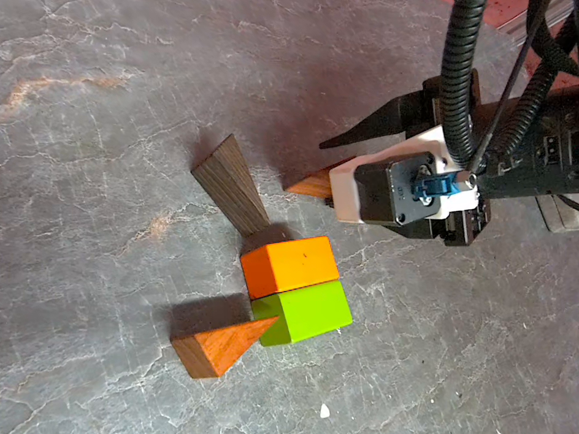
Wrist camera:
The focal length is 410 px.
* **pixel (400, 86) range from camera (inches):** 21.2
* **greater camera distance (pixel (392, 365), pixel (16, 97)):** pixel (392, 365)
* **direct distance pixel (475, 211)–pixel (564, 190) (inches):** 1.9
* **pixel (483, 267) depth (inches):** 20.7
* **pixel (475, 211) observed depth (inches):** 12.9
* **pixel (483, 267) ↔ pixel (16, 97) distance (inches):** 19.2
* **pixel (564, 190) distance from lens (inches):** 11.6
